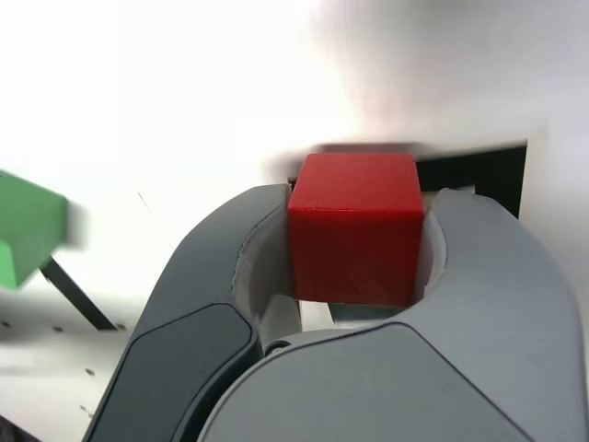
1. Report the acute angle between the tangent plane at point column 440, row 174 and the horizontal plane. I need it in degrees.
~0°
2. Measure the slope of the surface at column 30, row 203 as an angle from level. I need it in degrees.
~89°
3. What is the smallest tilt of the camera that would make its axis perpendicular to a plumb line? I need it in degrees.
~50°
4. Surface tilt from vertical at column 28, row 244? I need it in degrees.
~0°
